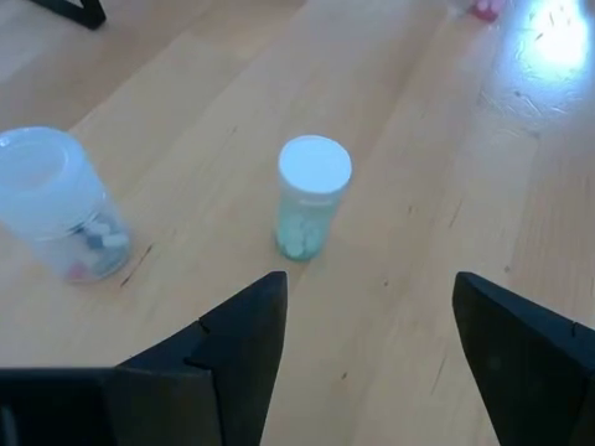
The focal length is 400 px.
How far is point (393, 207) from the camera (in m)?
0.215
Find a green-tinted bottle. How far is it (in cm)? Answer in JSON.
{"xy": [309, 196], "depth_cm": 13.9}
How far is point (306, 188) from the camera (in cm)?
13.7
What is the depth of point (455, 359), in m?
0.181
